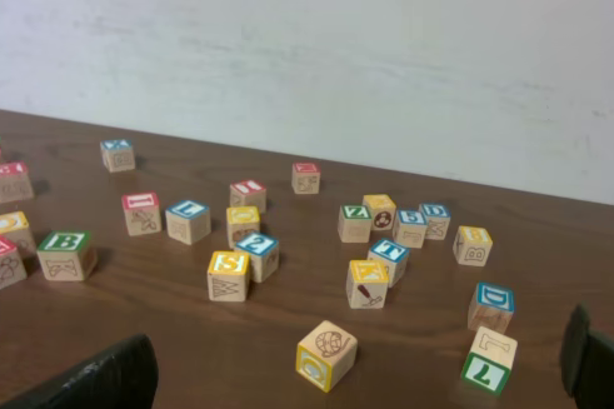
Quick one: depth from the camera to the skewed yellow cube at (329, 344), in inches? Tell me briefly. About 10.7 inches.
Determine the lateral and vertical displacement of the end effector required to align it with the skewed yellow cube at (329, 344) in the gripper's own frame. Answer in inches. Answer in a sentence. To line the gripper up with the skewed yellow cube at (329, 344) in its own frame, it should move 0.8 inches to the left and 4.6 inches down.
